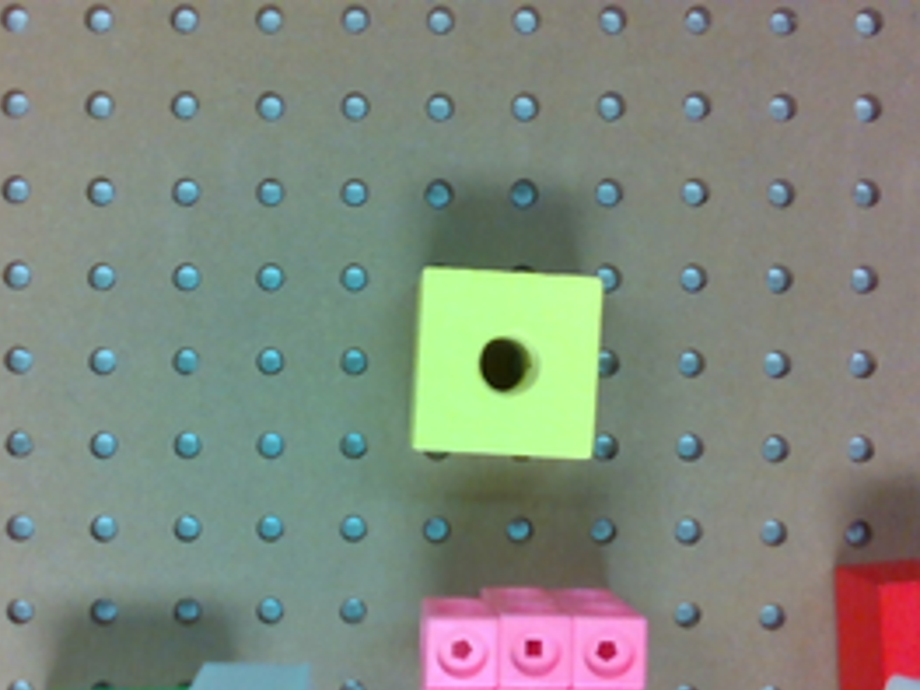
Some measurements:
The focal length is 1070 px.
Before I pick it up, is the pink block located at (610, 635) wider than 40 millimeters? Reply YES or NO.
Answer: NO.
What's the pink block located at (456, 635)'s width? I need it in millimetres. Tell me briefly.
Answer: Around 20 millimeters, I'd say.
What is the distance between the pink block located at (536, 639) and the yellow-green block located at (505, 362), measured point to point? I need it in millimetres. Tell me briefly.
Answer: Just about 83 millimeters.
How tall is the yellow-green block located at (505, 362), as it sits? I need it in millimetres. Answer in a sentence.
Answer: I'd say 33 millimeters.
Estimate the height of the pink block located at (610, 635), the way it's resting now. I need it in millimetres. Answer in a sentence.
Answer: It's 40 millimeters tall.
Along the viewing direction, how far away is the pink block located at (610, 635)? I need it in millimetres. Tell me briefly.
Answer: Depth: 288 millimeters.
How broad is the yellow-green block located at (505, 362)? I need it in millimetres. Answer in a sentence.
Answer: I'd estimate 49 millimeters.
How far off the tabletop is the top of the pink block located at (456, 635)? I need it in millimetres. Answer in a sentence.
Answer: It reaches 43 millimeters.
